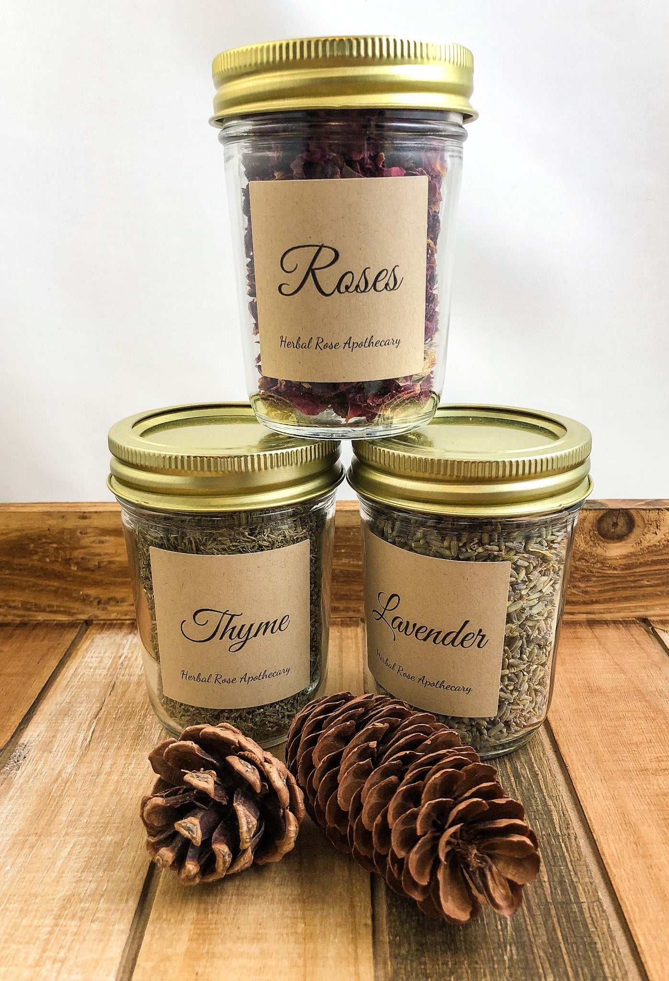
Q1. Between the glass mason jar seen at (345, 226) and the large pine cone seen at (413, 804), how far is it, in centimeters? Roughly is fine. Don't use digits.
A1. sixteen centimetres

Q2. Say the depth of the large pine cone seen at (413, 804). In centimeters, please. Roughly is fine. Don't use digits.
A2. thirty-four centimetres

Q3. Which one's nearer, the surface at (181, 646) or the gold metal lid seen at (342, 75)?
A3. the gold metal lid seen at (342, 75)

